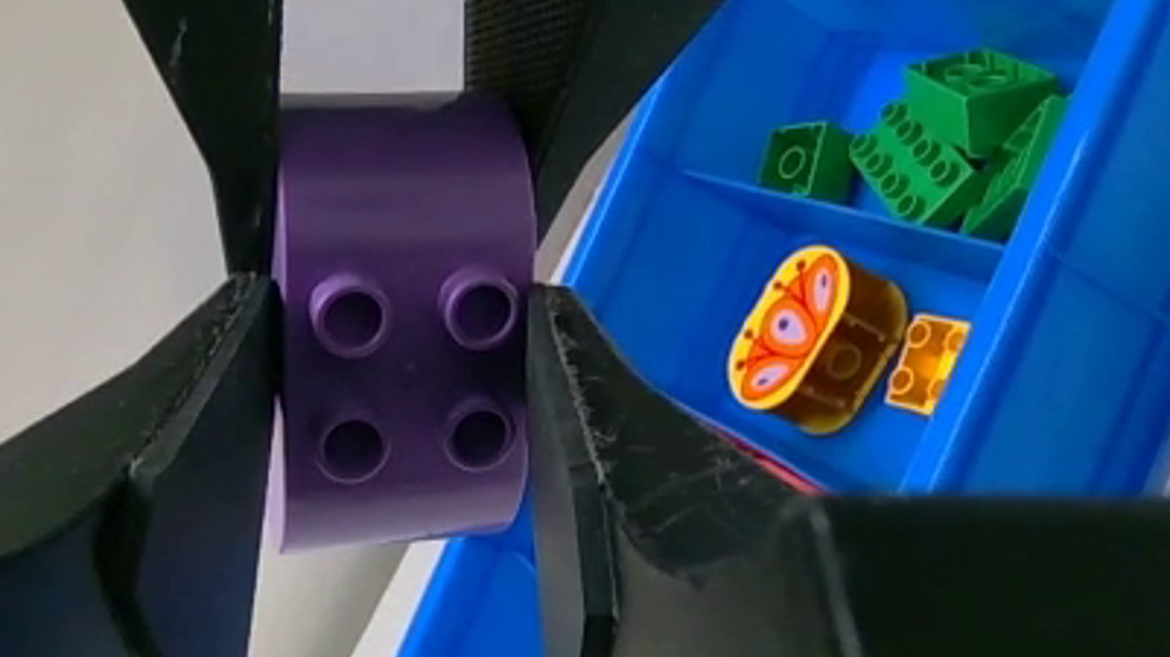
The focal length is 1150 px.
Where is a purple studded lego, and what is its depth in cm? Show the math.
Location: (404, 197)
Opposite edges: (401, 96), (412, 534)
Apparent size = √((412 - 401)² + (534 - 96)²) = 438 px
True size ≈ 5.7 cm
Depth = focal length · true size / apparent size = 1150 · 5.7 / 438 = 15.0 cm
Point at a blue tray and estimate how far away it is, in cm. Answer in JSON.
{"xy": [1098, 308], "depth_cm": 29.5}
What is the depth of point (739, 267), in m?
0.471
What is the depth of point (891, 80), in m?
0.457
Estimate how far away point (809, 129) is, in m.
0.452
